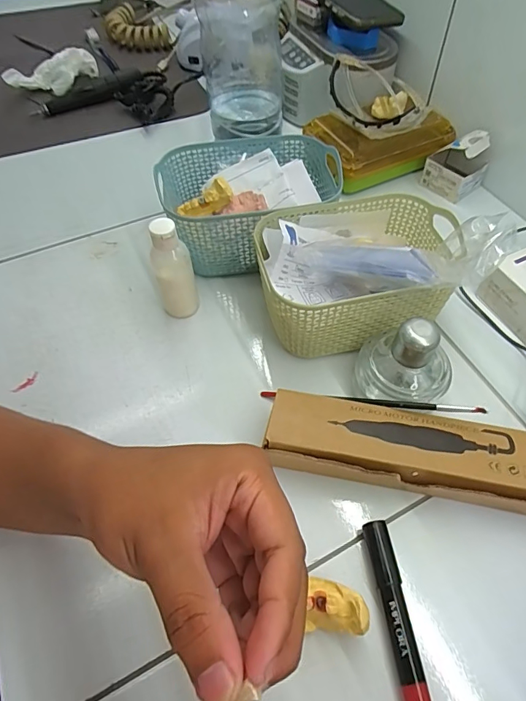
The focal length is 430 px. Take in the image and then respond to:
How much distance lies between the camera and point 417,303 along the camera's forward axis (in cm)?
34.3

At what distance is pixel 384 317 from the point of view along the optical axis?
0.349 metres

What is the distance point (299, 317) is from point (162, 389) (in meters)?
0.140

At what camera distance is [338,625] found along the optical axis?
264mm

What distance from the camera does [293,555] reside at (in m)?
0.176

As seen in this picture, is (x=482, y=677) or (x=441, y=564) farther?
(x=441, y=564)

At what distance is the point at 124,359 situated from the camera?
0.402 metres

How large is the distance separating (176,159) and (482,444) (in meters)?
0.386

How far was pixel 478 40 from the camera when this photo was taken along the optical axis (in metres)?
0.665

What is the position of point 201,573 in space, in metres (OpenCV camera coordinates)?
(-0.022, 0.086, 0.173)

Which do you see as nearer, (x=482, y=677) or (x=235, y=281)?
(x=482, y=677)

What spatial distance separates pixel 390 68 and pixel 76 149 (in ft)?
1.408

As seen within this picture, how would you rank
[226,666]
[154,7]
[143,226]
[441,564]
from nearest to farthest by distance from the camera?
[226,666]
[441,564]
[143,226]
[154,7]

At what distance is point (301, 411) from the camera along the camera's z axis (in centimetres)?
32.3

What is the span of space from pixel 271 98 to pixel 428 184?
216 millimetres

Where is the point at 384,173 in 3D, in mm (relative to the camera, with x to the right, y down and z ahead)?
(152, -217, 514)

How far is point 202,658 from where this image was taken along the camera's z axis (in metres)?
0.157

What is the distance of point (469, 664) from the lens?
0.266m

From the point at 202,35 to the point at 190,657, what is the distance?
0.768 meters

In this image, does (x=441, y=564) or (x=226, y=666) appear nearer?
(x=226, y=666)

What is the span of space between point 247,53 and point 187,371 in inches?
19.90

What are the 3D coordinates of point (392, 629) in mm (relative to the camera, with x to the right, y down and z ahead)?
(81, 171, 265)

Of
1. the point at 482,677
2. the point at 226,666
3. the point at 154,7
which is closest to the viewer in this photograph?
the point at 226,666
